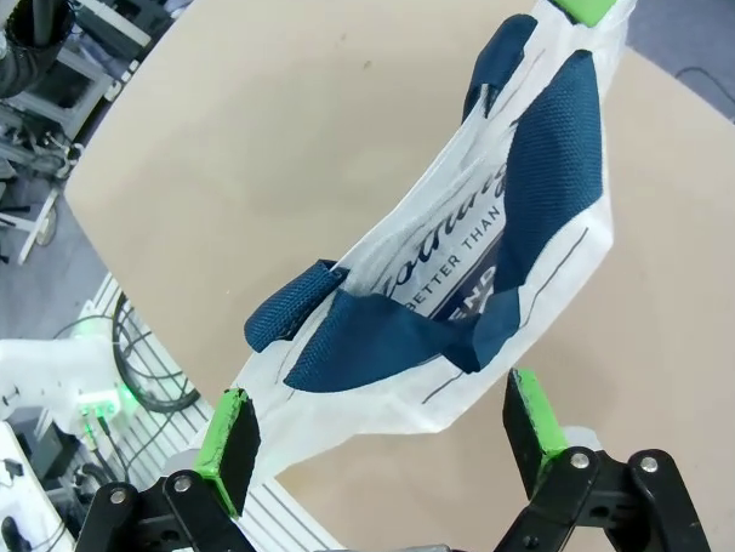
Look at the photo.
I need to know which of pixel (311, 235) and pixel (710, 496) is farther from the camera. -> Pixel (311, 235).
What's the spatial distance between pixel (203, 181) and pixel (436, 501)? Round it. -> About 44 centimeters.
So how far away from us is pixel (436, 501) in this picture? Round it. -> About 37 centimeters.
